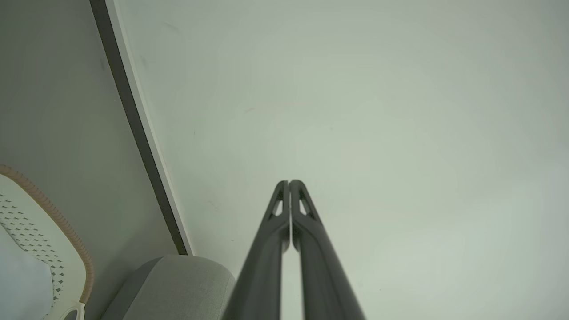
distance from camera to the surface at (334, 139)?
Maybe 65.9 centimeters.
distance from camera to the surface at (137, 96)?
Maybe 60.1 centimeters.
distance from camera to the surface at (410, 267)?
Maybe 94.4 centimeters.
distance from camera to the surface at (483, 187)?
Maybe 71.1 centimeters.
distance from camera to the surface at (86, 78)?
Maybe 50.6 centimeters.
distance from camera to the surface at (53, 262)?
Maybe 36.3 centimeters.
